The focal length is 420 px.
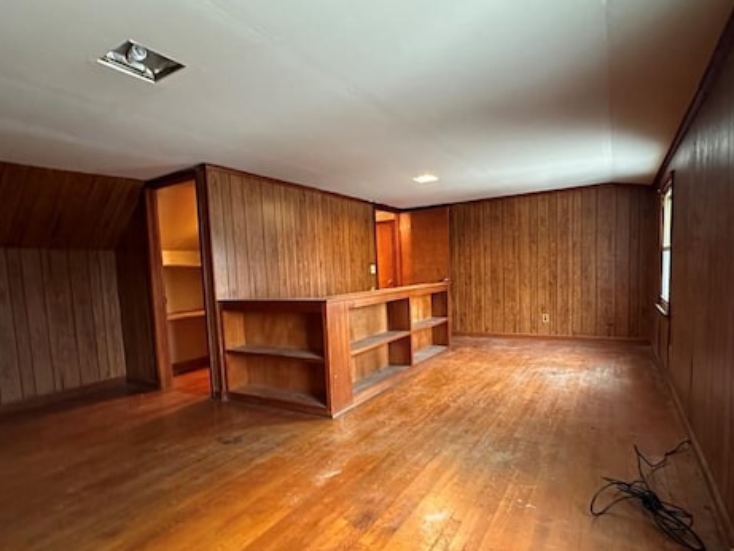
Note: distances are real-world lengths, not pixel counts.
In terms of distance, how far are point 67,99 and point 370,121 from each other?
72.3 inches

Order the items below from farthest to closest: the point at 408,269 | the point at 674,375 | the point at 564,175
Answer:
the point at 408,269 → the point at 564,175 → the point at 674,375

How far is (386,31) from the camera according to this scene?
6.36 ft

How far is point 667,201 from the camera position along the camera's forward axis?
179 inches

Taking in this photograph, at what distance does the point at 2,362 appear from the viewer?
3.99 metres

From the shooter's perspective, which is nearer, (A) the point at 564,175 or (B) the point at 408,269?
(A) the point at 564,175

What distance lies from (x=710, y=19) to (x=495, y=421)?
8.58 ft

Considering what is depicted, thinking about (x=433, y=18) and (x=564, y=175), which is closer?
(x=433, y=18)

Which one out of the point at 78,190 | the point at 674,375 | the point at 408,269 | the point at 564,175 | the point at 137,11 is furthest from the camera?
the point at 408,269

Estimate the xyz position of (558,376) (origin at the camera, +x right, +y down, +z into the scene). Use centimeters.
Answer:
(204, 109, 439)

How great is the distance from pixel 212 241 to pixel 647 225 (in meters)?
5.64

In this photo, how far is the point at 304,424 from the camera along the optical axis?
326 centimetres

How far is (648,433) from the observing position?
2.80 metres

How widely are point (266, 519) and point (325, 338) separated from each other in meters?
1.59

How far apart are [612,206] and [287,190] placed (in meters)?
4.55

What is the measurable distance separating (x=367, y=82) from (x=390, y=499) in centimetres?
227

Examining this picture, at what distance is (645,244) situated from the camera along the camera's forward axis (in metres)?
5.83

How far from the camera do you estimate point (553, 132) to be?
3.49m

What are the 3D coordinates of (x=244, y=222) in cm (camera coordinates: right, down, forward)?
(-129, -55, 450)

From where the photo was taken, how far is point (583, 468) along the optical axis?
234cm

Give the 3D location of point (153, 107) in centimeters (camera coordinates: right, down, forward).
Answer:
(-131, -102, 268)

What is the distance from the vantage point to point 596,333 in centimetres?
614

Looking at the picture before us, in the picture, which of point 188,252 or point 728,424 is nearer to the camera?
point 728,424
